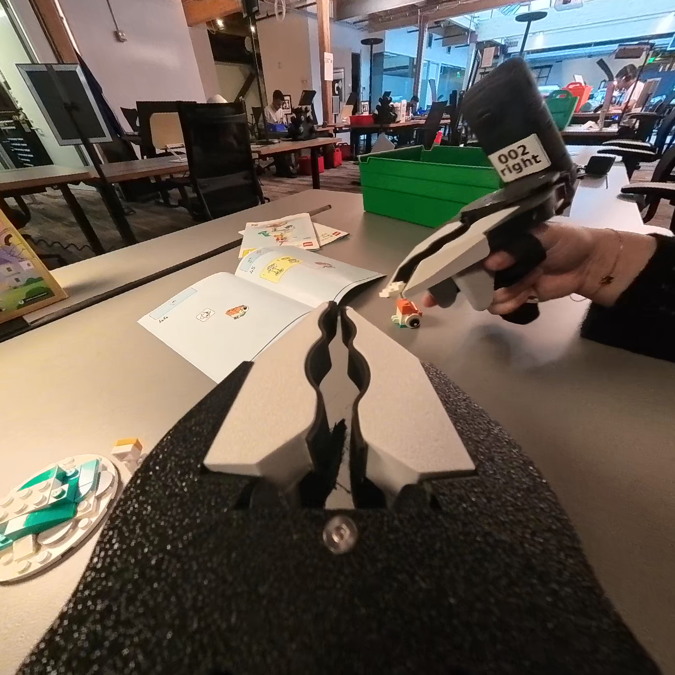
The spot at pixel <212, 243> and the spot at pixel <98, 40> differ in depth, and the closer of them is the spot at pixel <212, 243>.
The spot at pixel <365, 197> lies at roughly 23.4 inches from the camera.
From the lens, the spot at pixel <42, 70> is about 51.7 inches away.
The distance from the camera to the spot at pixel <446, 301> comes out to 9.8 inches.
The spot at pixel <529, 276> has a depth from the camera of 8.9 inches.
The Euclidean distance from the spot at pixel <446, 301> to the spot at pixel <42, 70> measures 85.6 inches.
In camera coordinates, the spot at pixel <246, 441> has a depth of 2.8 inches.
